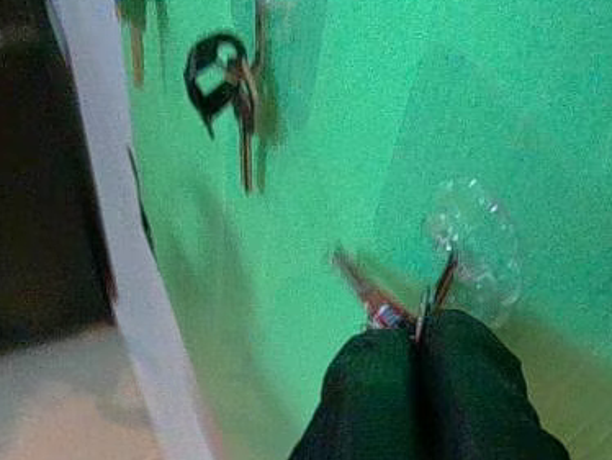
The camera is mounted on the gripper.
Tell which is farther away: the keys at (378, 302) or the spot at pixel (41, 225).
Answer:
spot at pixel (41, 225)
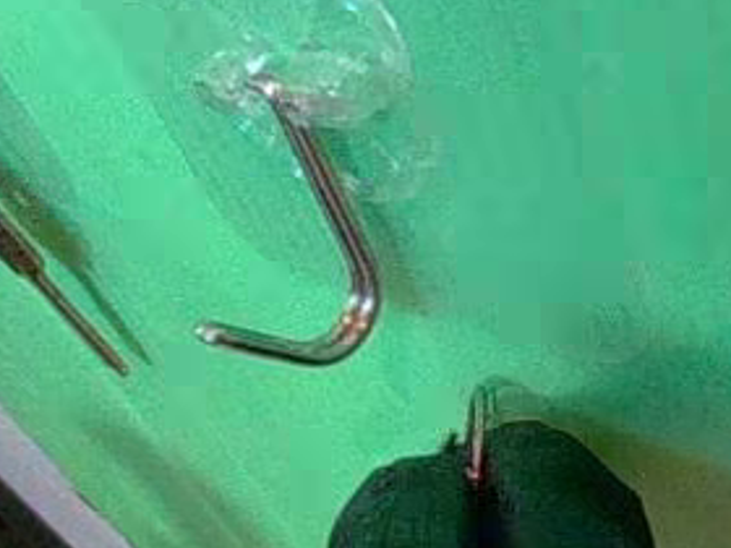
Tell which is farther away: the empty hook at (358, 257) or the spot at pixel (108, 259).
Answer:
spot at pixel (108, 259)
